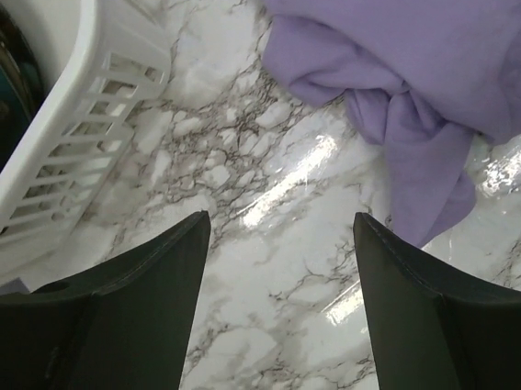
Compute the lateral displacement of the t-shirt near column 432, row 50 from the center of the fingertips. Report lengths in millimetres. right: 126
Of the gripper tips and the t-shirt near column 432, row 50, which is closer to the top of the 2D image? the t-shirt near column 432, row 50
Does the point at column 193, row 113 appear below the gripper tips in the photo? no
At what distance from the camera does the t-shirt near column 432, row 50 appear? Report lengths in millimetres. 315
